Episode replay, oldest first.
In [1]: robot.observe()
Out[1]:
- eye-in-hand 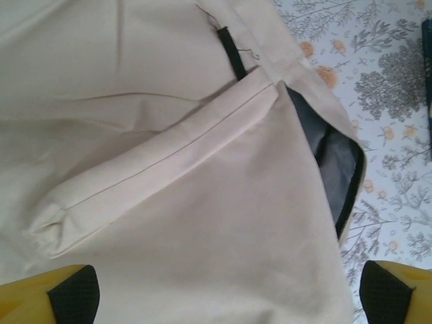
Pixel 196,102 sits 26.7 cm from the camera.
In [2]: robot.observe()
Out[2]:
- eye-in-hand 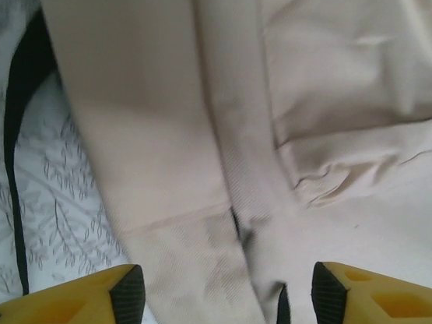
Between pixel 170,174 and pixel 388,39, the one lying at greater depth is pixel 388,39.
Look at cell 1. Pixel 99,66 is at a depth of 26.0 cm.
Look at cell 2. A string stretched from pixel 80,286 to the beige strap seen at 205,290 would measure 8.5 cm.
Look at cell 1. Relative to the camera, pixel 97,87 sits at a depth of 25.9 cm.
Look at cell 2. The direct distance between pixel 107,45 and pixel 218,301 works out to 12.9 cm.
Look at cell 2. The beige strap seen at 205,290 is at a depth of 14.9 cm.
